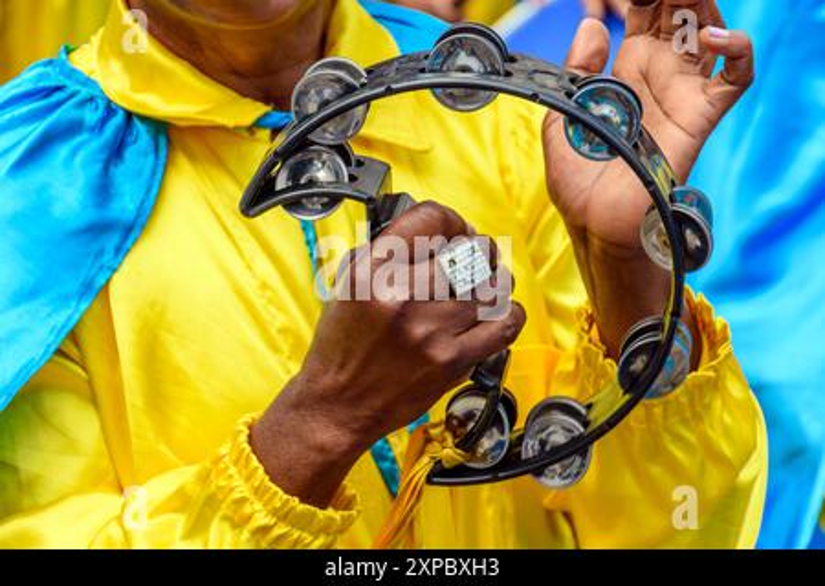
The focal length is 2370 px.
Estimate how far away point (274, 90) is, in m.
1.526
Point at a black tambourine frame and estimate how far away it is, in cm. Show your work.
Position in the image: (545, 96)
Endpoints: (369, 70), (655, 378)
Span in pixels = sqrt((655 - 369)^2 + (378 - 70)^2) = 420 px
True span ≈ 23.7 cm
Distance = focal length * true span / span in pixels = 2370 * 23.7 / 420 = 133.7 cm
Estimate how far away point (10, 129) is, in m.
1.484
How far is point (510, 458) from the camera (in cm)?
144.0
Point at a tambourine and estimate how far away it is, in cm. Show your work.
Position in the image: (589, 134)
Endpoints: (336, 57), (633, 405)
Span in pixels = sqrt((633 - 336)^2 + (405 - 57)^2) = 458 px
True span ≈ 26.3 cm
Distance = focal length * true span / span in pixels = 2370 * 26.3 / 458 = 136.1 cm
